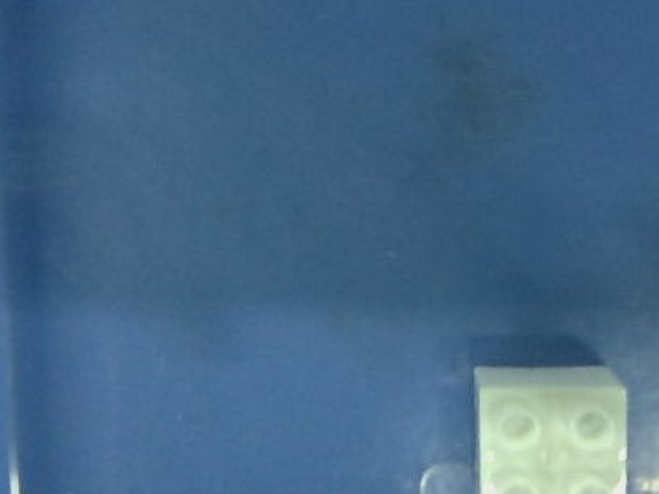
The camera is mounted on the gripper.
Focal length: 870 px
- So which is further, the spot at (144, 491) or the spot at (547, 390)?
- the spot at (144, 491)
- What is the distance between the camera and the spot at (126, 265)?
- 24.6 centimetres
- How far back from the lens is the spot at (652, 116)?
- 22.1 centimetres
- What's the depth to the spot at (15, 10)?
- 22.5 centimetres
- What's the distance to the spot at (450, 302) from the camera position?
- 23.5 centimetres
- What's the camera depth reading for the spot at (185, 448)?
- 25.1 centimetres
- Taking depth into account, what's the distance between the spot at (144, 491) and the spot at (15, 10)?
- 13.6 centimetres
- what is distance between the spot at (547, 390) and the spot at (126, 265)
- 11.9 centimetres
